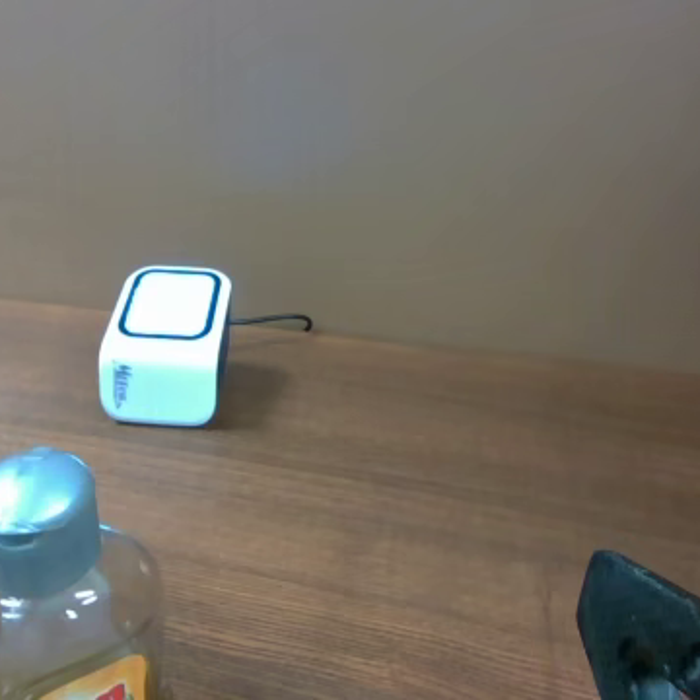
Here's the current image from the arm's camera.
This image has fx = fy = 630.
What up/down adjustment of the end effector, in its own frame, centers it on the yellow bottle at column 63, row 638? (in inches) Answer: 2.6 in down.
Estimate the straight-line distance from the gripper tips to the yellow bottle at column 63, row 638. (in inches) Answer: 3.8 in.
